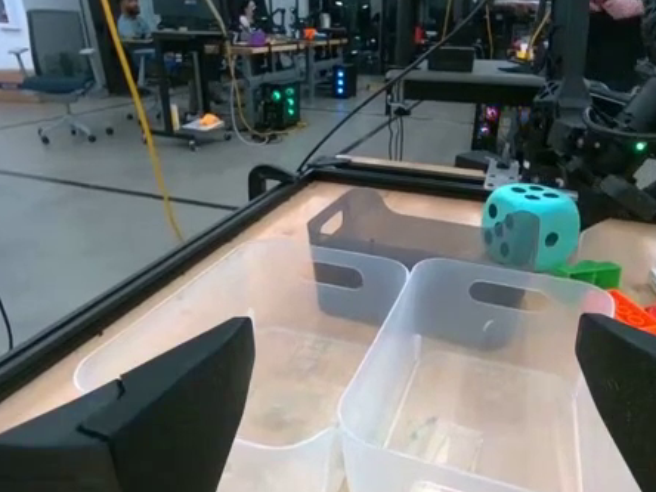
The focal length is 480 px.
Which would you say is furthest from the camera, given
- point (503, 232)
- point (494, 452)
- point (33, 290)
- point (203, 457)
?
point (33, 290)

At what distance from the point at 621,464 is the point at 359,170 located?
60.9 centimetres

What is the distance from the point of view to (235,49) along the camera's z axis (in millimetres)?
4285

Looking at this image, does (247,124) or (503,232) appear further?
(247,124)

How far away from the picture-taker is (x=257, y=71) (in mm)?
4976

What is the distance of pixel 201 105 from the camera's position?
4811 millimetres

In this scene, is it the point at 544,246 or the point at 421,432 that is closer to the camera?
the point at 421,432

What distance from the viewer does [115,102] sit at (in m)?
5.76

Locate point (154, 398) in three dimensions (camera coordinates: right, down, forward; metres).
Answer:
(-0.025, 0.022, 0.070)

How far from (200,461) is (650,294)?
0.52 meters

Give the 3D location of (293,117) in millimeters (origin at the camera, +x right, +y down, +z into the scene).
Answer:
(-347, -1333, 5020)

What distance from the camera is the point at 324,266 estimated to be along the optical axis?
0.41 meters

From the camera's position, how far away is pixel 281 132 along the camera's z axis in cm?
493.5

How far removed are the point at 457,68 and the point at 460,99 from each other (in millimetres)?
91

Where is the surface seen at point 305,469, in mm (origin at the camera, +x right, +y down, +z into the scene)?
(-11, 116, 250)

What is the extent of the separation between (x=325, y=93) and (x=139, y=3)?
2007 millimetres

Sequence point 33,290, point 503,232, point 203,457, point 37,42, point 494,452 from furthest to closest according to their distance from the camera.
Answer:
point 37,42 → point 33,290 → point 503,232 → point 494,452 → point 203,457

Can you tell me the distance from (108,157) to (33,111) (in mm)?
2188

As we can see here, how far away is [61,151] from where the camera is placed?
4291mm

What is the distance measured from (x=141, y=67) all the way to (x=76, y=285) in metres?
3.10

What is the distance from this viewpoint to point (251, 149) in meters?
4.45

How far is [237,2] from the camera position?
446.7 cm

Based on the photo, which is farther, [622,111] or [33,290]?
[33,290]
